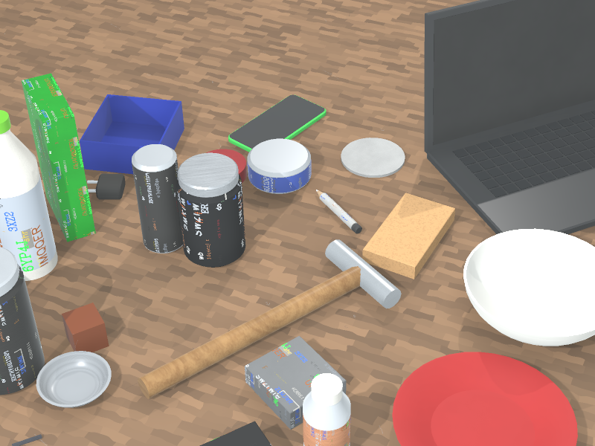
<question>The jar near (211, 209) or the spot at (487, 86), which one's closer?</question>
<answer>jar near (211, 209)</answer>
<question>Give me the depth of the bowl near (74, 379). In m, please. Leave out the unit.</question>
<answer>1.13</answer>
<question>If I'm looking through this camera, how far away is the spot at (247, 411) (m)? Leave out the unit.</question>
<answer>1.09</answer>
<question>Is the spot at (575, 441) nearer the camera than the spot at (353, 266), or is it the reverse?</question>
<answer>spot at (575, 441)</answer>
